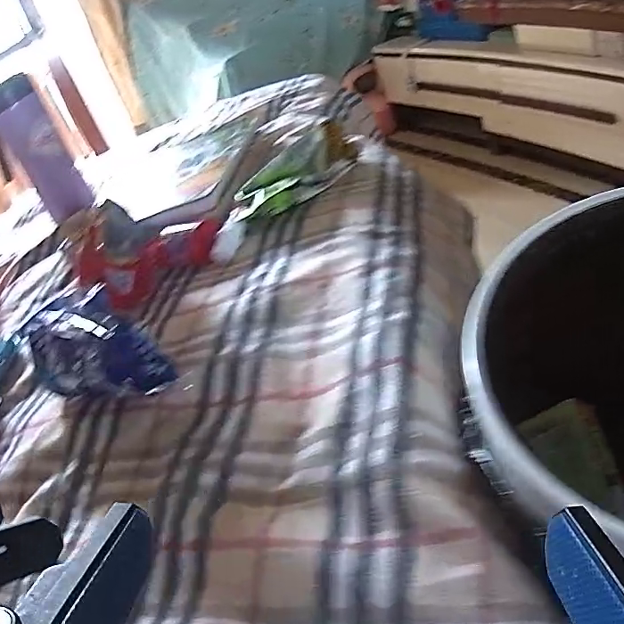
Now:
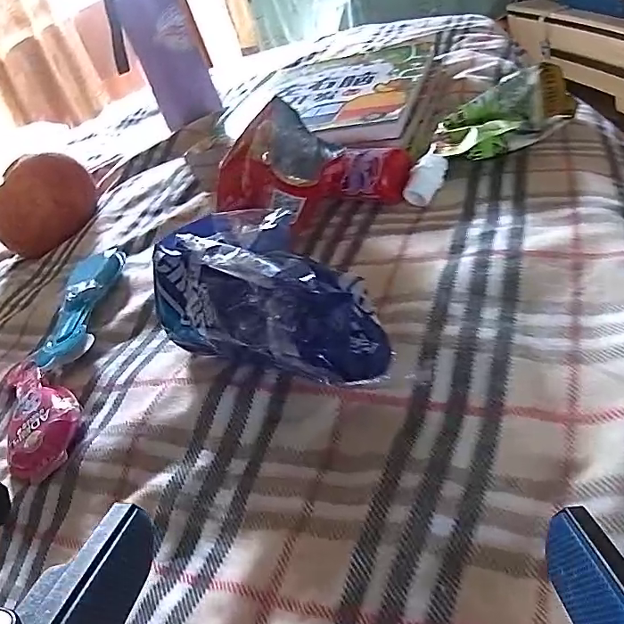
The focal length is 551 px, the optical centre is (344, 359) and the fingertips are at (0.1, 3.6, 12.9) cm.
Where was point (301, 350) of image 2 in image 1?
[108, 376]
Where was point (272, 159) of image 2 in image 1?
[108, 245]
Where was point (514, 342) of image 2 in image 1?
[270, 350]
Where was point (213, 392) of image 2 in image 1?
[77, 421]
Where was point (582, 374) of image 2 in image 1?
[316, 363]
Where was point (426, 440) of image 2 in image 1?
[204, 427]
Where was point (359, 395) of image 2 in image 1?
[167, 405]
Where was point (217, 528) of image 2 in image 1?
[81, 510]
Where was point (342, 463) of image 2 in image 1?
[154, 452]
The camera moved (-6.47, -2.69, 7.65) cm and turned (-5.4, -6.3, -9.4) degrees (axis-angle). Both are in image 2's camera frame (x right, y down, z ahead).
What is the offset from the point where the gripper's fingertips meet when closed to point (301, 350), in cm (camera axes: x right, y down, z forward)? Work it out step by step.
Same point in image 1: (108, 376)
Lens distortion: too large to triangulate
Estimated depth ≈ 16.0 cm
Right of the camera = (x − centre x) × depth / focal length = (301 − 344) × 16.0 / 551 = -1.2 cm
Down from the camera = (y − centre y) × depth / focal length = (350 − 359) × 16.0 / 551 = -0.3 cm
From the fingertips = (right, down, depth) − fingertips = (-1.2, -0.3, 16.0) − (0.1, 3.6, 12.9) = (-1.3, -3.9, 3.1) cm
Between the fingers? no
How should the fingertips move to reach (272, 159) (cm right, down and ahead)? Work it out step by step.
Same point in image 1: (108, 245)
Lens distortion: too large to triangulate
Estimated depth ≈ 24.4 cm
Right of the camera ≈ -3.4 cm
Down from the camera ≈ -9.4 cm
From the fingertips = (right, down, depth) − fingertips = (-3.4, -9.4, 24.4) − (0.1, 3.6, 12.9) = (-3.5, -13.0, 11.5) cm
Between the fingers? no
